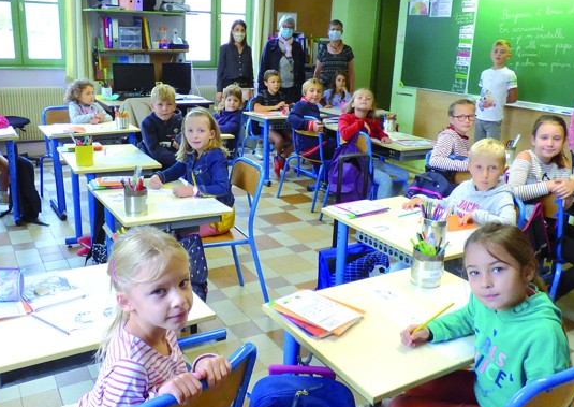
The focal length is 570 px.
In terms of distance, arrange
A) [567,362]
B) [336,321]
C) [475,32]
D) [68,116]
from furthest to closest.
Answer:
1. [475,32]
2. [68,116]
3. [336,321]
4. [567,362]

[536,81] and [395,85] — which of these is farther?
[395,85]

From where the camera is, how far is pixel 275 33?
319 inches

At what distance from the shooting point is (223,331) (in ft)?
9.45

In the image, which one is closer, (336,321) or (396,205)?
(336,321)

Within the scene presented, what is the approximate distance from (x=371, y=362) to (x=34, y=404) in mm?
1619

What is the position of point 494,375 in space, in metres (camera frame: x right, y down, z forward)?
(0.56, 0.46, 1.52)

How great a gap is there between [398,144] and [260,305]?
7.22ft

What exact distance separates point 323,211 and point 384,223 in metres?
0.36

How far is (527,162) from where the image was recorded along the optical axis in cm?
328

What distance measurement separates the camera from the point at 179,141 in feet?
14.1

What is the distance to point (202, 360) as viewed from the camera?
1.32 meters

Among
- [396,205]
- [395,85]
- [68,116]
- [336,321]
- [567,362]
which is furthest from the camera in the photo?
[395,85]

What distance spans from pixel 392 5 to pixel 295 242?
16.9 ft

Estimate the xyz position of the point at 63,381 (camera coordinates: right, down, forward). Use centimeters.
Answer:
(-102, 81, 256)

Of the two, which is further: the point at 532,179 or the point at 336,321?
the point at 532,179

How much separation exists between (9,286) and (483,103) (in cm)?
508

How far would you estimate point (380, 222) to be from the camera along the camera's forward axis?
8.81ft

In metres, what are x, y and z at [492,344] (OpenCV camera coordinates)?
(0.56, 0.38, 1.54)

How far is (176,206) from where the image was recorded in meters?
2.79

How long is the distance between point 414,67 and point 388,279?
5.38 metres

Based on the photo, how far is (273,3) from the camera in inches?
316

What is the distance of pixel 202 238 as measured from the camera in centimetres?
315
